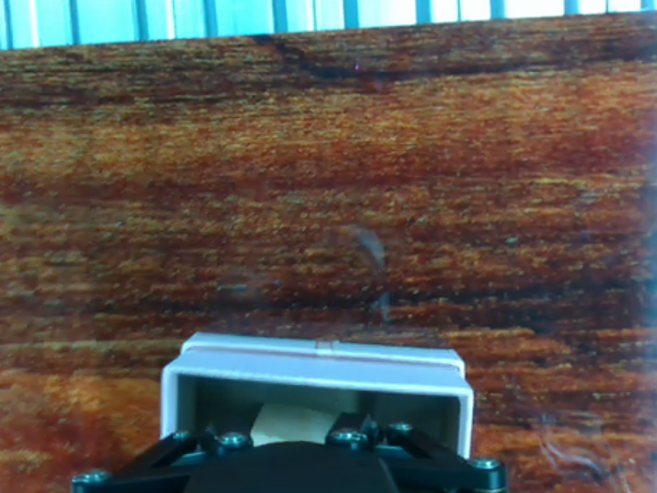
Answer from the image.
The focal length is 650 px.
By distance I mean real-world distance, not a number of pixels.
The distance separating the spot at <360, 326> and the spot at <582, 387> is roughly 131 millimeters.
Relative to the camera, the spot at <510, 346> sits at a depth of 381 millimeters.
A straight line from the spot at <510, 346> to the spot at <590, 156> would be 115 millimeters long.
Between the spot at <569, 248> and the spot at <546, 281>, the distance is 22 millimeters.
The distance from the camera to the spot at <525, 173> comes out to 374 millimeters.
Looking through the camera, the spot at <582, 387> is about 383 millimeters away.
